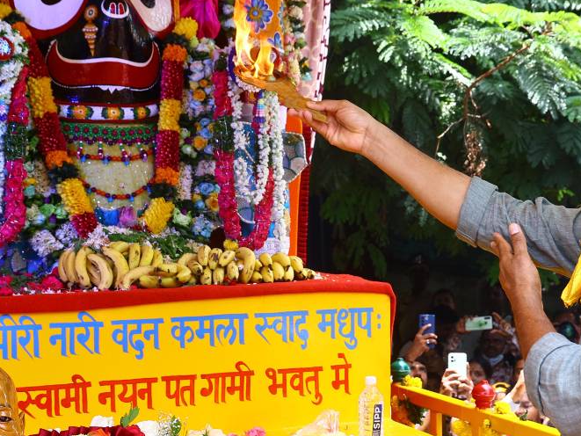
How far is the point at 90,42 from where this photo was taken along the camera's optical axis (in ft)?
16.7

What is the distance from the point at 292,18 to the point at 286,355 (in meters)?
2.16

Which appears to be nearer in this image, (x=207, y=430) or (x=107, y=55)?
(x=207, y=430)

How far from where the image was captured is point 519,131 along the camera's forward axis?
6.78 metres

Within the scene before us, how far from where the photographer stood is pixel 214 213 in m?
5.37

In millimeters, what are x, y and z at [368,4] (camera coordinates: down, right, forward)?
(-1538, 565, 6547)

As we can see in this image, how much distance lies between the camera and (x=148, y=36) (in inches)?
207

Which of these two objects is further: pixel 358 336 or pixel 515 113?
pixel 515 113

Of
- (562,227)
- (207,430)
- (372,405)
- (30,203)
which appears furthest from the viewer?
(30,203)

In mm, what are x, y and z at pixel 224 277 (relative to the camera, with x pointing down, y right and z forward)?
(297, -329, 4557)

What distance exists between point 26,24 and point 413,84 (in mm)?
2914

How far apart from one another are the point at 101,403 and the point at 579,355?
2712 millimetres

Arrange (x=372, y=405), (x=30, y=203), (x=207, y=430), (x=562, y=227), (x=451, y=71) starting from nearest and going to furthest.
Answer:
(x=562, y=227) → (x=207, y=430) → (x=372, y=405) → (x=30, y=203) → (x=451, y=71)

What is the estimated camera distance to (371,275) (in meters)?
7.73

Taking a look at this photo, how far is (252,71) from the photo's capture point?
395 centimetres

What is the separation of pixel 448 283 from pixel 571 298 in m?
6.16

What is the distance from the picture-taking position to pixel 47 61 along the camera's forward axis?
5077 millimetres

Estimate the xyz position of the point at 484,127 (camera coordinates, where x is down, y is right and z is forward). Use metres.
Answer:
(-0.69, 1.48, 6.87)

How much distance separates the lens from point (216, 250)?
4.65 m

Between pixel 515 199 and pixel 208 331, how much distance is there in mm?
2240

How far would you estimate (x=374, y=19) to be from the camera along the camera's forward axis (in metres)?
6.47

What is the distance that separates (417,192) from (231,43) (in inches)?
127

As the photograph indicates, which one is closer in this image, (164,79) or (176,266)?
(176,266)
